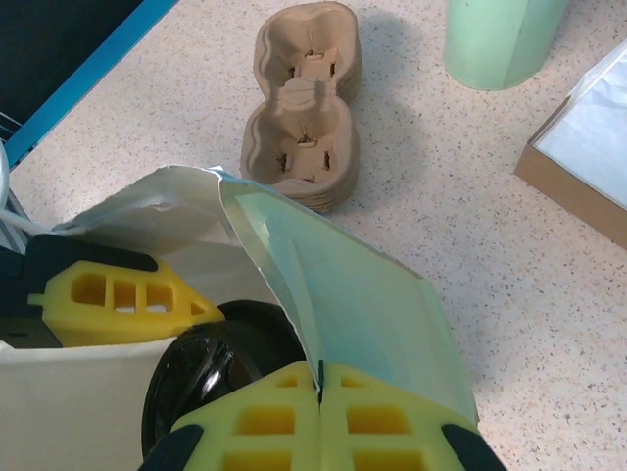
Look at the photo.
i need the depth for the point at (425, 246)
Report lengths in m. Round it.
About 0.38 metres from the camera.
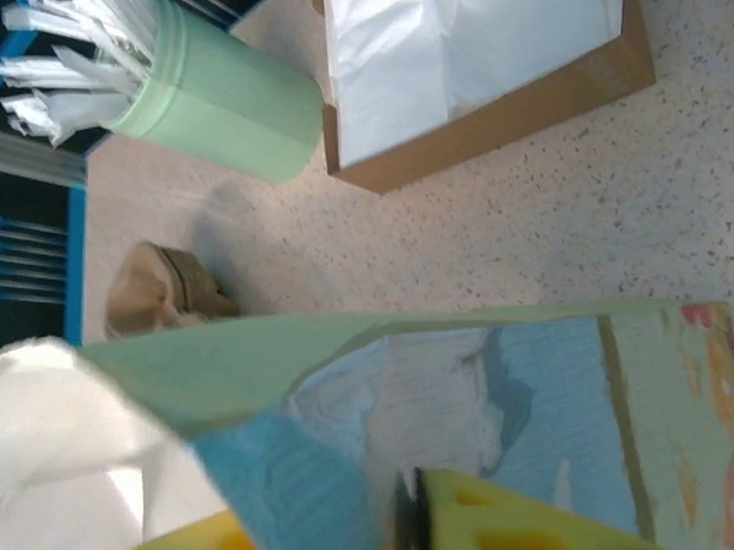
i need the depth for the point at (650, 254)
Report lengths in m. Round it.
About 0.30 metres from the camera.
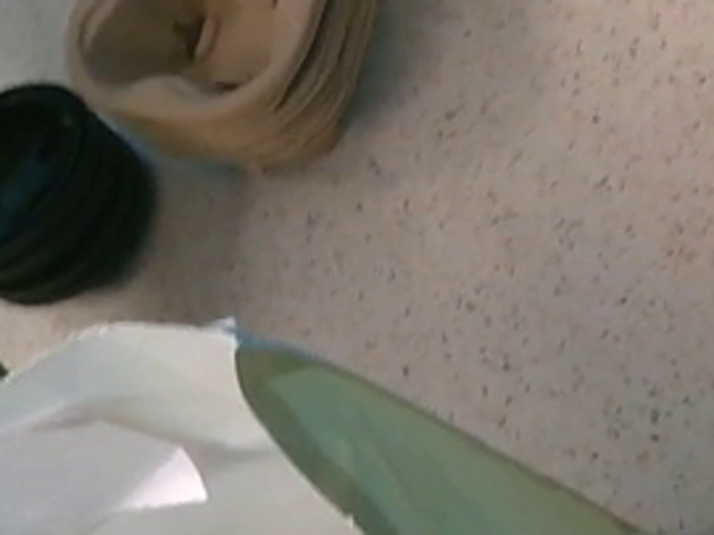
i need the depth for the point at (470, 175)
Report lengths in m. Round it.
About 0.42 metres from the camera.
